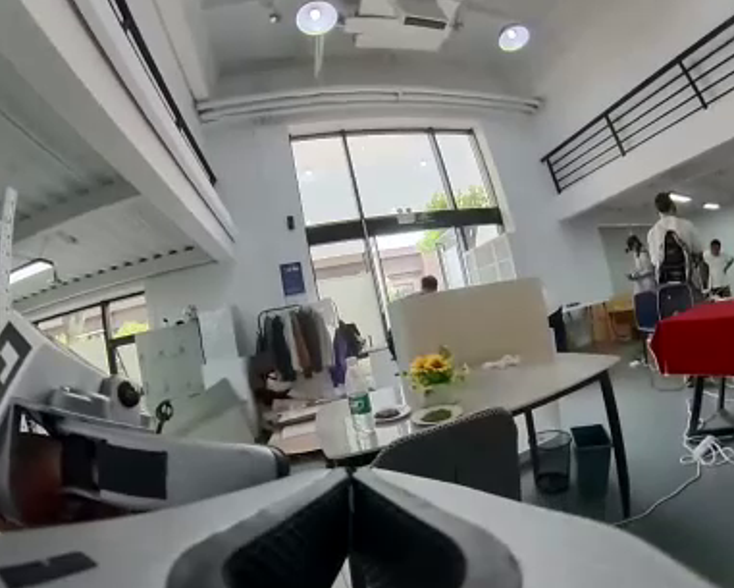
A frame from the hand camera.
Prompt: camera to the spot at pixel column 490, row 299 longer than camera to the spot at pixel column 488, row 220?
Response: Nope

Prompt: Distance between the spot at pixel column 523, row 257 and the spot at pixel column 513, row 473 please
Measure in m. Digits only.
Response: 3.51

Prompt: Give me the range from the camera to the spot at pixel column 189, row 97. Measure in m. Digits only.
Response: 3.39

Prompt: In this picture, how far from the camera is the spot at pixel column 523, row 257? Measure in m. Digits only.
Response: 3.55

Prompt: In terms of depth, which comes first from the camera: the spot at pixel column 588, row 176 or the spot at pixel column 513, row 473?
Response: spot at pixel column 513, row 473

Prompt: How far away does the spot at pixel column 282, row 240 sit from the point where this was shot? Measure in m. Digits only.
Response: 4.02

